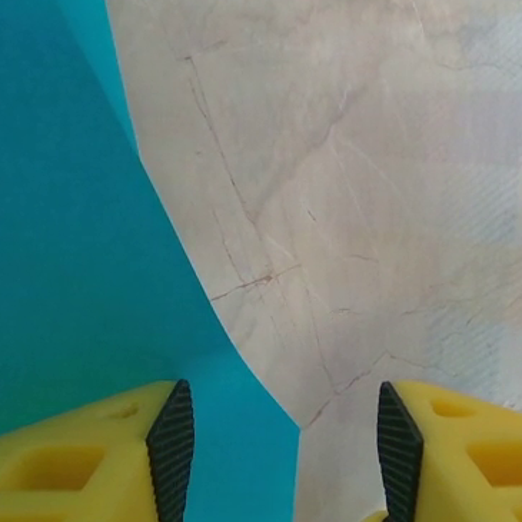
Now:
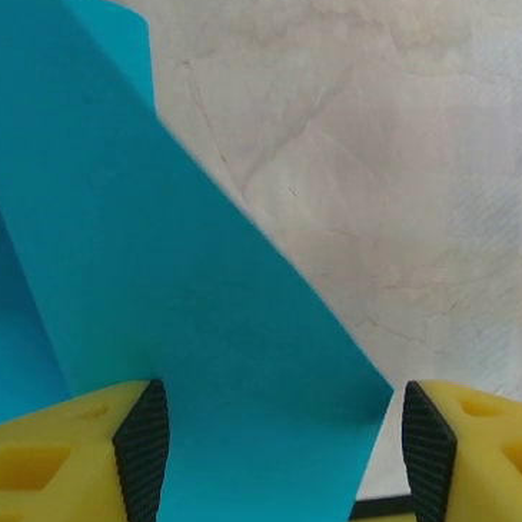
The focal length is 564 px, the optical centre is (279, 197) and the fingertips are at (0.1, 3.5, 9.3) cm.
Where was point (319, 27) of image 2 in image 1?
[346, 12]
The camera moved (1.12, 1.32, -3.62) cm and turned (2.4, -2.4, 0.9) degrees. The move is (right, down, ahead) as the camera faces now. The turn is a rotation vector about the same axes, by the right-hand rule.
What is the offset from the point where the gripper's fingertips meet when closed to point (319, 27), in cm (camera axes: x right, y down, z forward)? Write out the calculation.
Match in image 1: (346, 12)
Lens distortion: small
Without the rotation = (346, 12) rotated by (-2.4, 2.4, -0.9) degrees = (366, 36)
Shift in x = 366 - 319 = 47 px
Pixels from centre = 366 - 279 = 87 px
Depth = (focal length × move right - pixels from centre × move ahead) / shift = (564 × 1.12 - 87 × (-3.62)) / 47 = (631.68 - (-314.94)) / 47 = 946.62 / 47 = 20.1 cm
Right of the camera = (x - centre x) × depth / focal length = (319 - 279) × 20.1 / 564 = 1.4 cm
Down from the camera = (y - centre y) × depth / focal length = (27 - 197) × 20.1 / 564 = -6.1 cm
From the fingertips = (right, down, depth) - fingertips = (1.4, -6.1, 20.1) - (0.1, 3.5, 9.3) = (1.3, -9.6, 10.8) cm
Would the fingertips close on that exact spot? no
